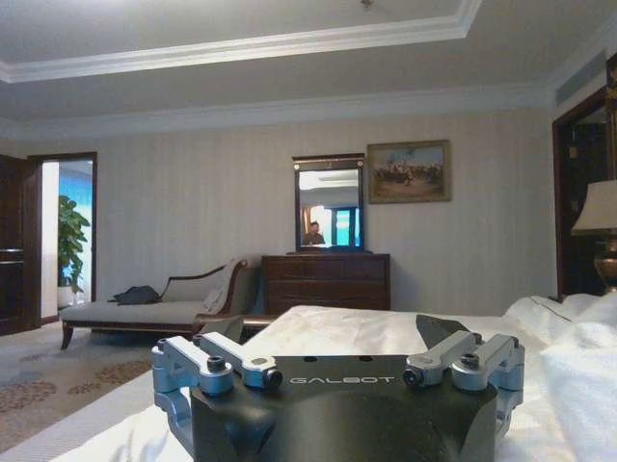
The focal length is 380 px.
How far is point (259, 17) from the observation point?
2682mm

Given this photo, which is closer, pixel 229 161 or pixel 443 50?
pixel 443 50

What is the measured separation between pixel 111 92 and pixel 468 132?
344.6 centimetres

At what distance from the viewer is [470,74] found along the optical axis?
3350 millimetres

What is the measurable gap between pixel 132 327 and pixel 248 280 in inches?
43.86

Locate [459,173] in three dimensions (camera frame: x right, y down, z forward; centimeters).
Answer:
(143.3, -59.3, 363.8)

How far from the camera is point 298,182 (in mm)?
3835

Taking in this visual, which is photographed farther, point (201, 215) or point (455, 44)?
point (201, 215)

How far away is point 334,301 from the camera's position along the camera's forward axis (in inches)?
130.14

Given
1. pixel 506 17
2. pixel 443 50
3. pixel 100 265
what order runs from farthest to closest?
1. pixel 100 265
2. pixel 443 50
3. pixel 506 17

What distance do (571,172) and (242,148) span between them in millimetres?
3110

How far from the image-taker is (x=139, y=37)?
2.89m

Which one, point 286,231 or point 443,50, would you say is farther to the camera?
point 286,231

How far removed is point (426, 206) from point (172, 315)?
255.8 centimetres

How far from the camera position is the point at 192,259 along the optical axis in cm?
402.7

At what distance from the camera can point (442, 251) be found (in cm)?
363.4

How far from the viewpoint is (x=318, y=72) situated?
10.759 ft

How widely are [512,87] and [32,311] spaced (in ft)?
18.34

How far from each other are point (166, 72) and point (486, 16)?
8.253 ft

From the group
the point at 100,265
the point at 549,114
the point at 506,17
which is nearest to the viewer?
the point at 506,17

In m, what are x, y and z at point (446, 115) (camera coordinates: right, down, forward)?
(1.328, -1.162, 3.675)

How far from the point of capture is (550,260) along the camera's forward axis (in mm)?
3475

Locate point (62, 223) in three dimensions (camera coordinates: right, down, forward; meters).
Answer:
(-3.348, -0.157, 5.096)
